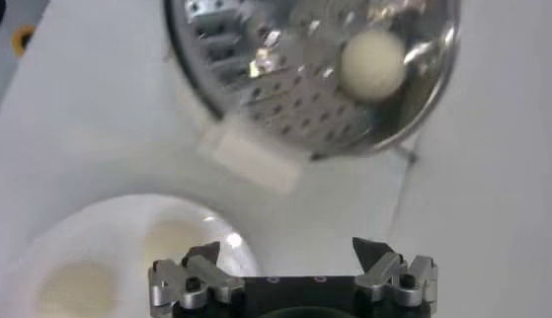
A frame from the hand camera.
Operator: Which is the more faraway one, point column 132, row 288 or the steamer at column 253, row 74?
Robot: Out of point column 132, row 288 and the steamer at column 253, row 74, the one further from the camera is point column 132, row 288.
